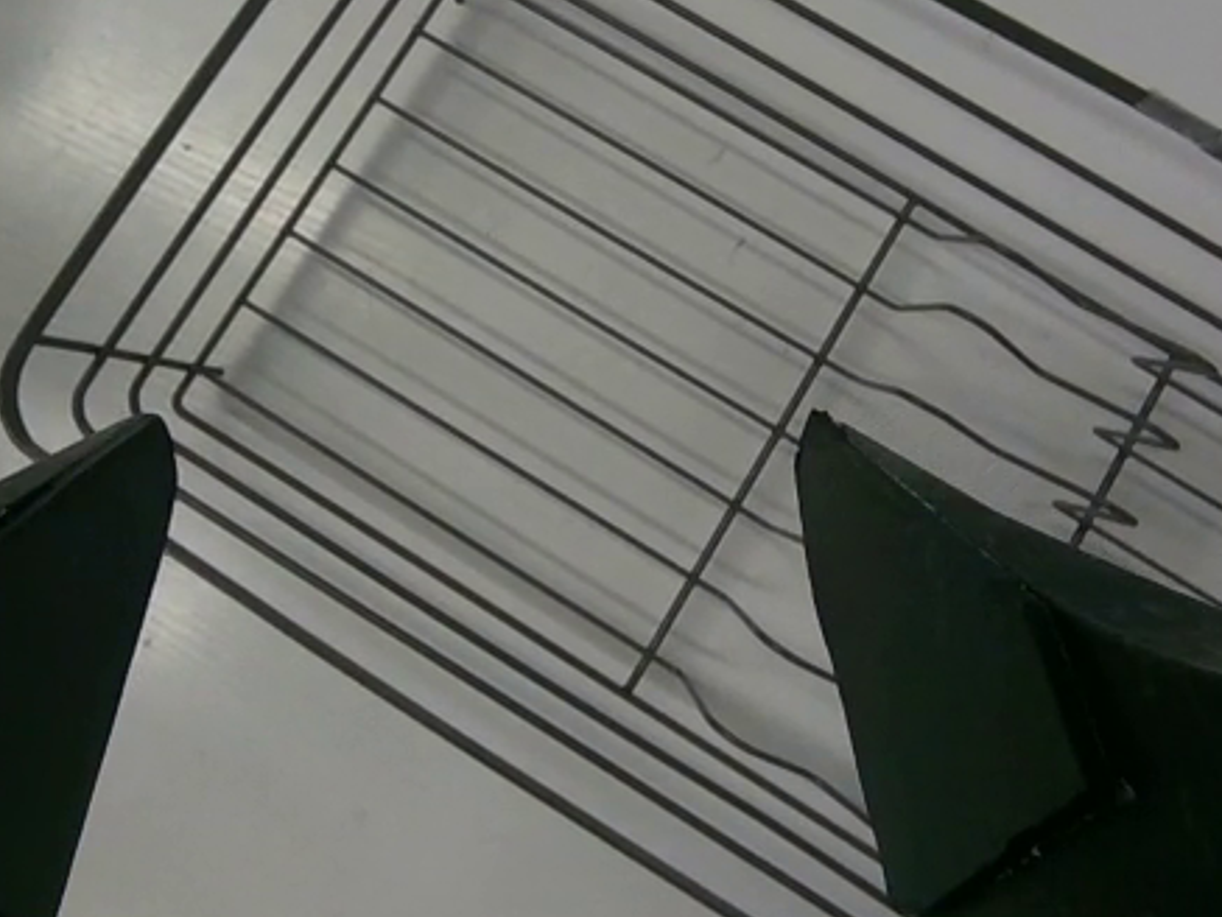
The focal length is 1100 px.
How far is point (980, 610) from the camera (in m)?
0.091
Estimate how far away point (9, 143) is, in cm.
43.5
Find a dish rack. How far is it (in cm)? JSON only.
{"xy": [583, 169], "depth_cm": 42.9}
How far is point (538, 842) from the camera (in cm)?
39.5
